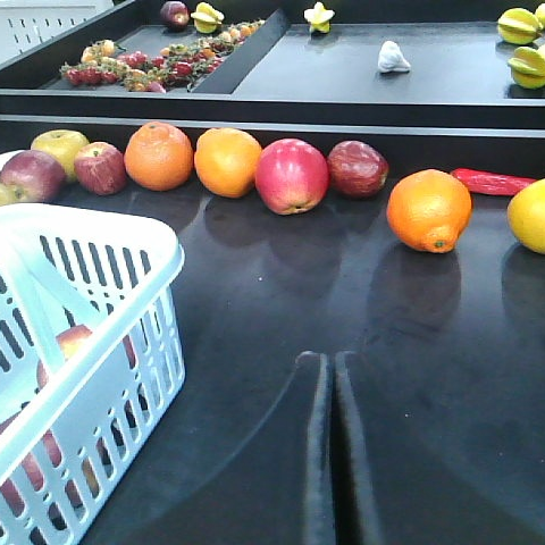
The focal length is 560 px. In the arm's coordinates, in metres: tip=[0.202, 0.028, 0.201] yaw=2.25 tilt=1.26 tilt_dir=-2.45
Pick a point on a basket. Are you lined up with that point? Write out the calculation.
Basket: at (64, 277)
Spot straight below the gripper: below the image
Gap right in the image ≈ -0.242 m
Gap up in the image ≈ 0.297 m
Image right, in the arm's axes = (cos(yaw), sin(yaw)) = (cos(2.25), sin(2.25)) = (-0.628, 0.778)
Image up, in the arm's axes = (-sin(yaw), cos(yaw)) = (-0.778, -0.628)
Move = gap right * image right + gap up * image up = -0.242 * (-0.628, 0.778) + 0.297 * (-0.778, -0.628) = (-0.079, -0.375) m
Goal = tip + move = (0.202, 0.028) + (-0.079, -0.375) = (0.123, -0.347) m
Distance to move = sqrt((-0.079)^2 + (-0.375)^2) = 0.383 m
Lined up (within 0.02 m)? 0.383 >= 0.02, so no
